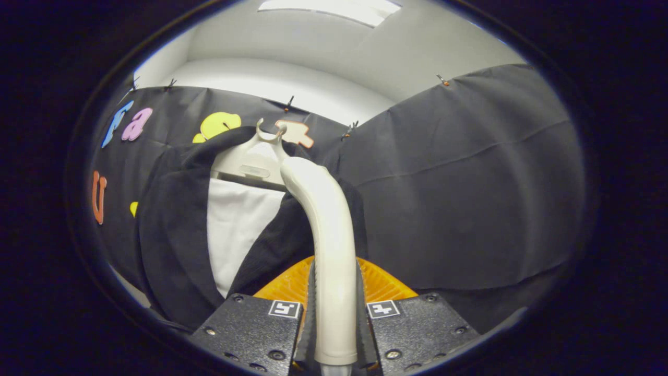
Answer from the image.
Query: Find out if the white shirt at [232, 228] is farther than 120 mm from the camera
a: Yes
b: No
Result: a
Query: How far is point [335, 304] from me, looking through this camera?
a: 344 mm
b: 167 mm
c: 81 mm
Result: c
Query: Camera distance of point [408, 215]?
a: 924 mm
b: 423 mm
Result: b
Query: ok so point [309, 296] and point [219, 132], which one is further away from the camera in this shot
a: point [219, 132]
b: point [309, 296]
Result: a
